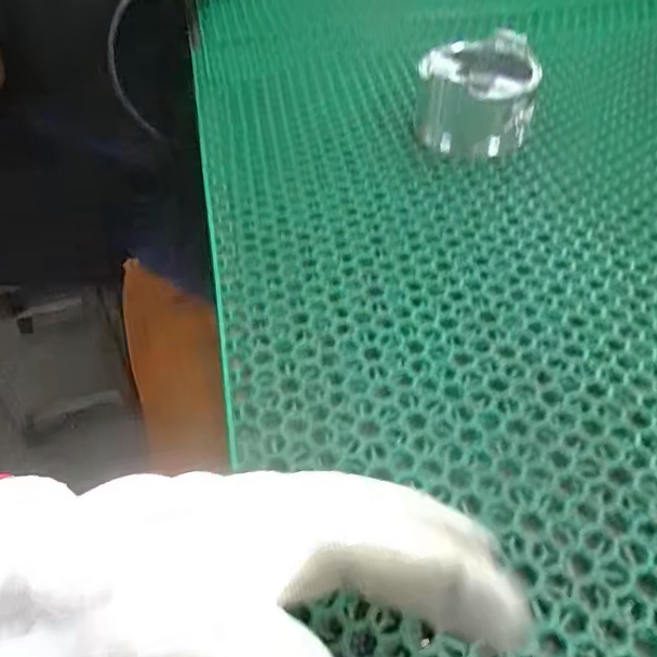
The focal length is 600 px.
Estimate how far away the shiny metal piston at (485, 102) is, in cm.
41.0
